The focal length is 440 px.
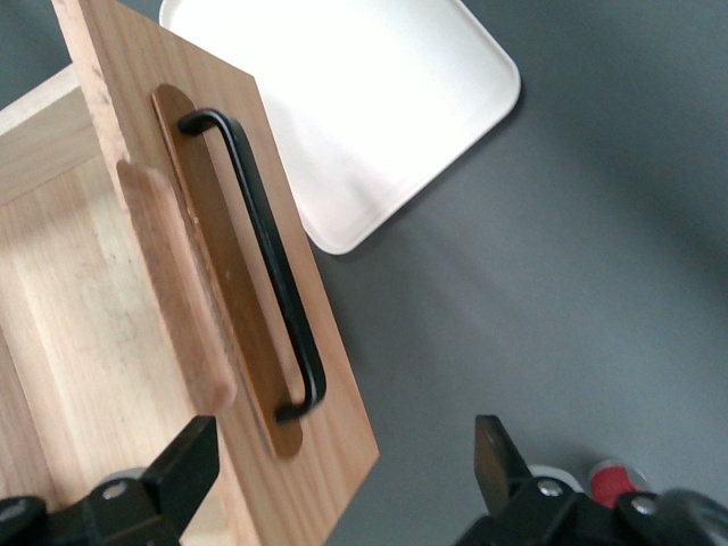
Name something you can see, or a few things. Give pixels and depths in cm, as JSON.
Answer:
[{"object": "red bottle cap", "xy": [614, 479], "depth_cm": 40.7}, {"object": "handle", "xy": [276, 261], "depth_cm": 21.3}]

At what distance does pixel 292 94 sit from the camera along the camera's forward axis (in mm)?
490

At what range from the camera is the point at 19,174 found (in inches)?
12.63

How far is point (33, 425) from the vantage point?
381 mm

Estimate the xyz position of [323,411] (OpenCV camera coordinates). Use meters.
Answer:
(-0.029, 0.087, 0.275)

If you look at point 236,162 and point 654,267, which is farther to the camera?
point 654,267

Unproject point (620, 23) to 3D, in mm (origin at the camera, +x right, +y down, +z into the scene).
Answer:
(218, -217, 377)

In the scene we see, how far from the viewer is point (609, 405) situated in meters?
0.420

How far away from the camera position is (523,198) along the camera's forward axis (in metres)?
0.423

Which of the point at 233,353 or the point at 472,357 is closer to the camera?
the point at 233,353

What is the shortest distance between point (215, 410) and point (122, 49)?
0.178 meters

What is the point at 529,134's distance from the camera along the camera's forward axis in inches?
16.27

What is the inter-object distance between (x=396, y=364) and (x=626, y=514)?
40.9cm

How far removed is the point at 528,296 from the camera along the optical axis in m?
0.433

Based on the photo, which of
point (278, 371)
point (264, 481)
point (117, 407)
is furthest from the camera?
point (117, 407)

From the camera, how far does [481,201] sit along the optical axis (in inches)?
17.20

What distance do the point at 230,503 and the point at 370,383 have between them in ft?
1.050

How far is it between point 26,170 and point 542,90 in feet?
1.414
